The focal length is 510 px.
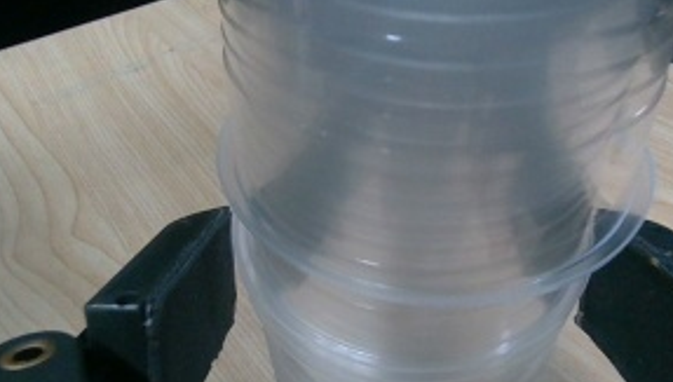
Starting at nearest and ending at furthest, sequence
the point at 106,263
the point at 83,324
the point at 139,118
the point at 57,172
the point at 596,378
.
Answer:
the point at 596,378 → the point at 83,324 → the point at 106,263 → the point at 57,172 → the point at 139,118

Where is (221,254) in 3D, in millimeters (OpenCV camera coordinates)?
(-21, 12, 94)

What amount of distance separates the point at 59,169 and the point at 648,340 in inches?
10.83

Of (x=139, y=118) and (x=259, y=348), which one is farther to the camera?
(x=139, y=118)

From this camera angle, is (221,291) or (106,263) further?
(106,263)

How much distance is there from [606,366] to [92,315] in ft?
0.598

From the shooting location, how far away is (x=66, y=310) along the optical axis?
207 mm

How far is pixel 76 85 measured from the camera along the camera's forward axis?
1.075ft

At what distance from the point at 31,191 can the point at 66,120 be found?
58 millimetres

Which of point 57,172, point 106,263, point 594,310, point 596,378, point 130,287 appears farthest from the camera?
point 57,172

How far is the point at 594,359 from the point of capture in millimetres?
184

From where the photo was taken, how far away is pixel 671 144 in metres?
0.274

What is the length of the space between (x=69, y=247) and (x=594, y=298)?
0.218 meters

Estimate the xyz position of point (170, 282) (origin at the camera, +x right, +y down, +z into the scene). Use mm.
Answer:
(-24, 13, 73)

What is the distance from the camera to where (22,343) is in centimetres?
6.7

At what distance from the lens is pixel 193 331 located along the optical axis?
0.265 ft

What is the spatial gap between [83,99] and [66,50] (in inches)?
2.64

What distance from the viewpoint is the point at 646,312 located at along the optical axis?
79 millimetres

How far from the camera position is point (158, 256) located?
0.266ft

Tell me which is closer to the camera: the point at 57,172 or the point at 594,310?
the point at 594,310

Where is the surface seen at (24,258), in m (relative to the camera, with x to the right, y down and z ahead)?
(-0.137, 0.030, 0.227)

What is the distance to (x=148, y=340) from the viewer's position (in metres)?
0.068

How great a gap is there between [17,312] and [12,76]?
0.640ft
